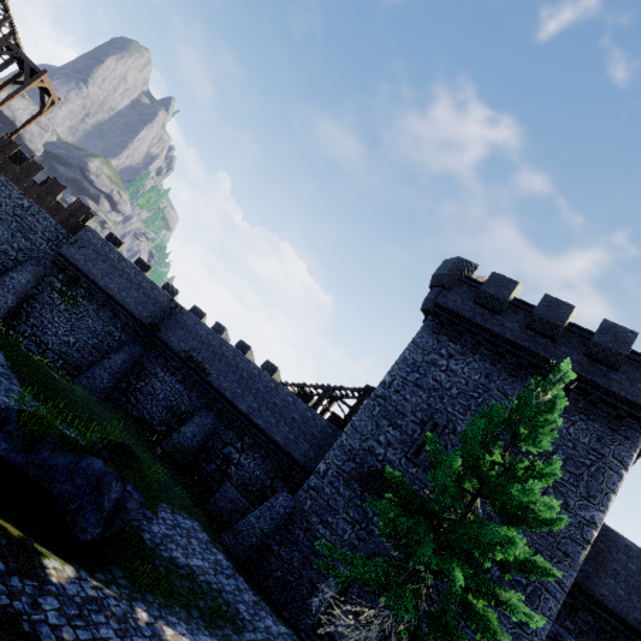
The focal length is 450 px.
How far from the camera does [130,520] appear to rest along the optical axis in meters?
12.7

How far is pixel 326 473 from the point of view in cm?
2057

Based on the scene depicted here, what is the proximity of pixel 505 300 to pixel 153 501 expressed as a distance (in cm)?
1641

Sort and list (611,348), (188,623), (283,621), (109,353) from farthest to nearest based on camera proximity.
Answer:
(109,353)
(611,348)
(283,621)
(188,623)

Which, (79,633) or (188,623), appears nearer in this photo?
(79,633)

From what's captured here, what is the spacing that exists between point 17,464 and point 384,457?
541 inches

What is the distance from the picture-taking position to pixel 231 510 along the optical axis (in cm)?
2228

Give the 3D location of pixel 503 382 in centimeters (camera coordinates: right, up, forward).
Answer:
(804, -263, 2014)

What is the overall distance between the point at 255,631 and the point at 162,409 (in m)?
16.8

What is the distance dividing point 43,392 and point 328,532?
1258 centimetres

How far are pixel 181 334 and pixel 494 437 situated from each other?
23.9m

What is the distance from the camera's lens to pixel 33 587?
28.1ft

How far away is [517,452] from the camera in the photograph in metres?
18.6

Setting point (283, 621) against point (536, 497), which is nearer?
point (536, 497)

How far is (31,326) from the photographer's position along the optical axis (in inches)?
1185

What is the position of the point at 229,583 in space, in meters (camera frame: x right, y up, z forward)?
(-3.03, -8.75, 16.21)

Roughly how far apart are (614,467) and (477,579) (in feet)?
35.7

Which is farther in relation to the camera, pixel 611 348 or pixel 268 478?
pixel 268 478

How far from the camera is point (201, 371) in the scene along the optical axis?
29.0 m

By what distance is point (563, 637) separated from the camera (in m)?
18.1

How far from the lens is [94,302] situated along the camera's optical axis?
31227 millimetres

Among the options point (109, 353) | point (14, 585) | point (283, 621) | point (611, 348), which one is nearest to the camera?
point (14, 585)

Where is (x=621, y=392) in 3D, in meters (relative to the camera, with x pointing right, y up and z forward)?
(11.95, -2.77, 18.13)
